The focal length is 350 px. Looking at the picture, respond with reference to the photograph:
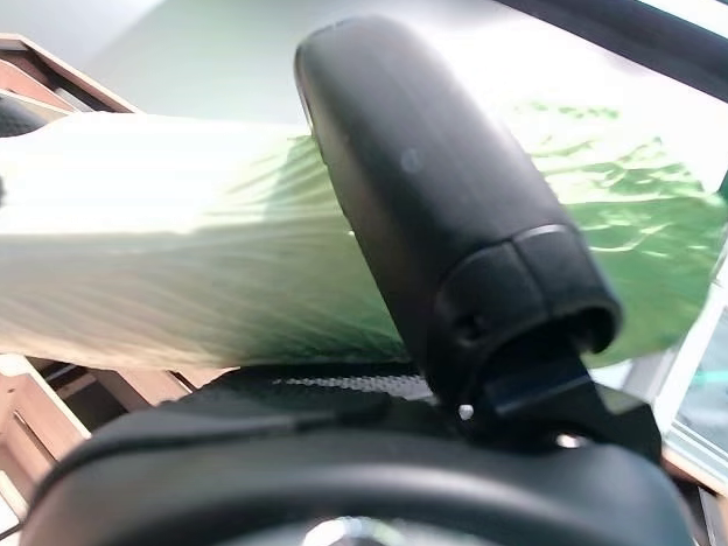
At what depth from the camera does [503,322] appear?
0.176 feet

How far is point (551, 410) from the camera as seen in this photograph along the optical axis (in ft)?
0.186

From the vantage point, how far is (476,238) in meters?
0.056

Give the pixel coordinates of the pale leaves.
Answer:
[163, 261]

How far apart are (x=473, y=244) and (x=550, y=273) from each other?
12mm

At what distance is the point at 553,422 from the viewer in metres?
0.057

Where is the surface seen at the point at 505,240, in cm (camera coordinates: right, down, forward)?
(2.2, -0.5, 5.5)

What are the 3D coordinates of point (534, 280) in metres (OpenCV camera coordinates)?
(0.025, 0.001, 0.054)

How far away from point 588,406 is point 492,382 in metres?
0.015

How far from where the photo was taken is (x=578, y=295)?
54 mm

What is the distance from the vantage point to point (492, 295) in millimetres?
54

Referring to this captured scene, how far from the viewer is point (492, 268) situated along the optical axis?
54 mm

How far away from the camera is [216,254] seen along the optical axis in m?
0.087
